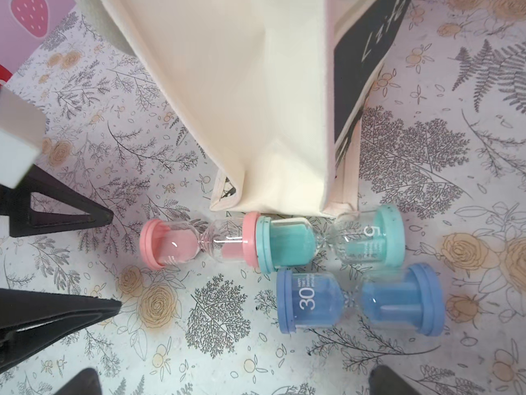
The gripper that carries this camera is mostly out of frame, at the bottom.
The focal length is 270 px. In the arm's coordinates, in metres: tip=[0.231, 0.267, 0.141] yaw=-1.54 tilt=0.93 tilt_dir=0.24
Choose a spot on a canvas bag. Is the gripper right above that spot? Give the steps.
Canvas bag: at (263, 63)
Spot straight below the gripper: (279, 377)
Gap right in the picture ≈ 0.016 m, ignoring height (the point only appears left of the landing spot because of the viewpoint)
Gap up in the picture ≈ 0.149 m
Picture right, in the arm's axes = (cos(yaw), sin(yaw)) = (cos(-1.54), sin(-1.54)) = (0.031, -1.000)
Picture up, in the arm's axes = (-sin(yaw), cos(yaw)) = (1.000, 0.031)
Move = gap right · picture right + gap up · picture up = 0.016 · (0.031, -1.000) + 0.149 · (1.000, 0.031) = (0.149, -0.011) m
Target = tip + move = (0.231, 0.267) + (0.149, -0.011) = (0.380, 0.256) m
Length of the move = √(0.149² + (-0.011)²) = 0.149 m
Lined up (within 0.02 m)? 0.149 ≥ 0.02, so no
